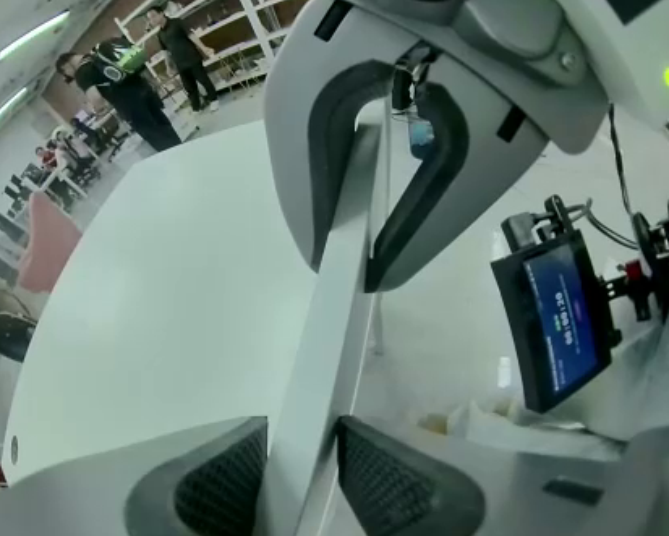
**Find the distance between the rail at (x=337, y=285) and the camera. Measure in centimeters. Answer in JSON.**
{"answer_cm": 11.2}

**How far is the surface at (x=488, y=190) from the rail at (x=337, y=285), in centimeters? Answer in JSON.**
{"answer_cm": 7.3}

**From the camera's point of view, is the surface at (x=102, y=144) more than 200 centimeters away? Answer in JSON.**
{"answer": true}

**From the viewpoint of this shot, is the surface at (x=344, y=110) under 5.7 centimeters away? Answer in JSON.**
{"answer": false}

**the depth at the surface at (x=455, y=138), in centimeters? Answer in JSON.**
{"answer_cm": 8.3}

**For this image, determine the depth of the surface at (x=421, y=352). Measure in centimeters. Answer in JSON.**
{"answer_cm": 87.3}

